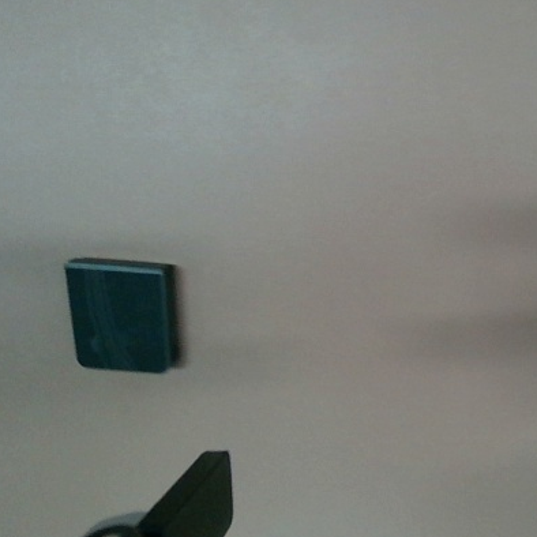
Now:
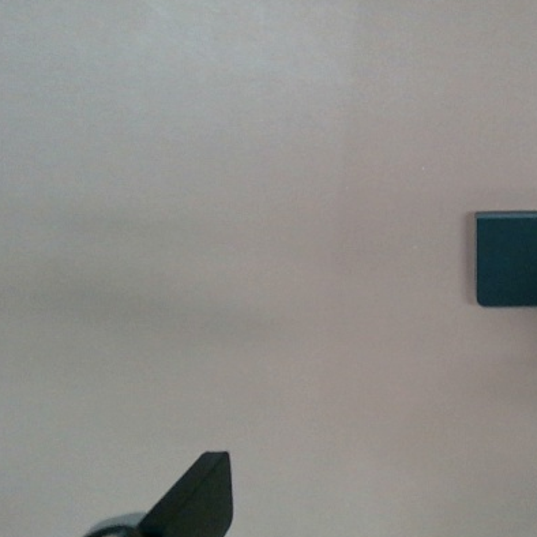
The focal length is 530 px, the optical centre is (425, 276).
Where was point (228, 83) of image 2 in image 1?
[406, 150]
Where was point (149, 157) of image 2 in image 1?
[320, 255]
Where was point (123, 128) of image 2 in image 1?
[284, 228]
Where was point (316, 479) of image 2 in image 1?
out of view
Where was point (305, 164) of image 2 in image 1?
[511, 227]
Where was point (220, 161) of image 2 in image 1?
[406, 244]
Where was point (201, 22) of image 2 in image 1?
[363, 84]
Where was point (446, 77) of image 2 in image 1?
out of view
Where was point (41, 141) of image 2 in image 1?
[189, 261]
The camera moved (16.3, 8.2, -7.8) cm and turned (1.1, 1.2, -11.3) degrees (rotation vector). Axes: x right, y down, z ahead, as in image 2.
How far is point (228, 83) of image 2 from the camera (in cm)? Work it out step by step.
Match in image 1: (406, 150)
Lens distortion: small
Corrected for the turn = (406, 150) rotated by (-1.1, -1.2, 11.3) degrees = (419, 158)
Parallax in x = 419 - 228 = 191 px
Pixels from centre = 419 - 425 = -6 px
Depth = (focal length * move right - pixels from centre * move ahead) / parallax = (530 * 16.3 - (-6) * (-7.8)) / 191 = (8639 - 46.8) / 191 = 8592.2 / 191 = 45.0 cm
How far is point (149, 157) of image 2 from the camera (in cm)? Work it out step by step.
Match in image 1: (320, 255)
Lens distortion: small
Corrected for the turn = (320, 255) rotated by (-1.1, -1.2, 11.3) degrees = (314, 244)
Parallax in x = 314 - 149 = 165 px
Pixels from centre = 314 - 425 = -111 px
Depth = (focal length * move right - pixels from centre * move ahead) / parallax = (530 * 16.3 - (-111) * (-7.8)) / 165 = (8639 - 865.8) / 165 = 7773.2 / 165 = 47.1 cm
